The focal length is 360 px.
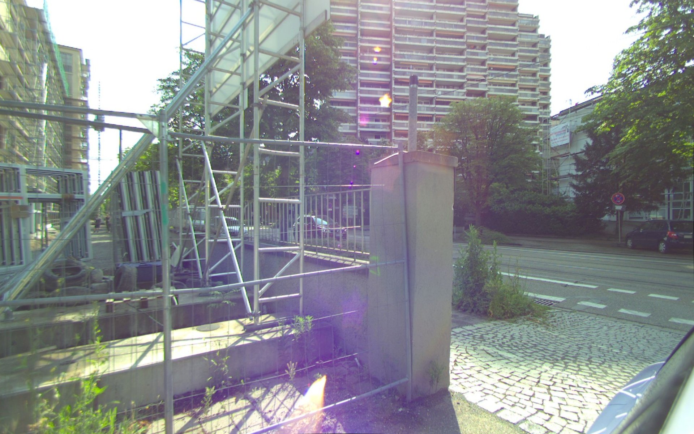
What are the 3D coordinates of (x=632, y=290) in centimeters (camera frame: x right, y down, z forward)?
(642, 165, 794)

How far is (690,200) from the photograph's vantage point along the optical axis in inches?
1011

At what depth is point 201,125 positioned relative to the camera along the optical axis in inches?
205

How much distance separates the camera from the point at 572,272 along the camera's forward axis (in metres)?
10.0

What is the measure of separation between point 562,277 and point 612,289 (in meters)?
1.44

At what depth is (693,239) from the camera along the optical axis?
50.2ft

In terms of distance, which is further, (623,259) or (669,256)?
(669,256)

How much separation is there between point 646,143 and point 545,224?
7.67 m

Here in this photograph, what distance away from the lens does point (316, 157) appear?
3914 cm

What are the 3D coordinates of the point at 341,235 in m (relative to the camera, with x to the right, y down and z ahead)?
(-0.01, 0.23, 3.79)

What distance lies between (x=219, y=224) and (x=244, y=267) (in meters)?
2.88

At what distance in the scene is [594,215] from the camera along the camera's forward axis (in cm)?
2464

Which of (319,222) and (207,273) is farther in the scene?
(207,273)

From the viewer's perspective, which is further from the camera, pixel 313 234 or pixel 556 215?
pixel 556 215

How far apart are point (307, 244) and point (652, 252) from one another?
18262 millimetres

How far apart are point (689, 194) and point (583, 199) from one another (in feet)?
27.5

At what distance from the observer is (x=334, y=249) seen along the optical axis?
12.8 ft

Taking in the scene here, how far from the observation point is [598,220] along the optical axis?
25318 mm

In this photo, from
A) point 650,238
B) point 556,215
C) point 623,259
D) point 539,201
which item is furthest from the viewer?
point 539,201

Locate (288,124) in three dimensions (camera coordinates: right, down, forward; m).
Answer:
(-0.57, -0.90, 3.81)

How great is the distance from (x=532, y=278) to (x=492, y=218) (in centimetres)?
2152

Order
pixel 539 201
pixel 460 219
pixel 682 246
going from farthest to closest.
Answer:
pixel 460 219, pixel 539 201, pixel 682 246

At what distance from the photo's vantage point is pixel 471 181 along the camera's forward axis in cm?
2640
